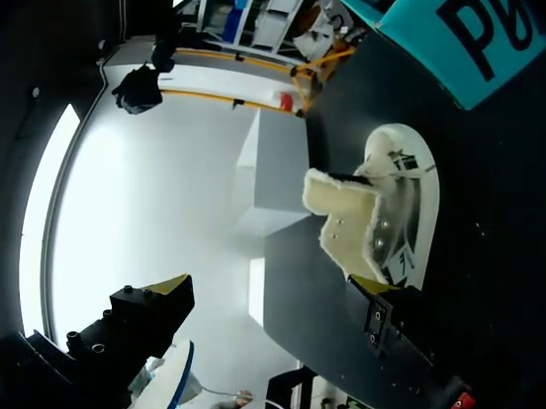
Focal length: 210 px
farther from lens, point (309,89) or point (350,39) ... point (309,89)
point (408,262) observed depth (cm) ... 18
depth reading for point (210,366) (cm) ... 126
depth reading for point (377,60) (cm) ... 28
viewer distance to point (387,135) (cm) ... 20
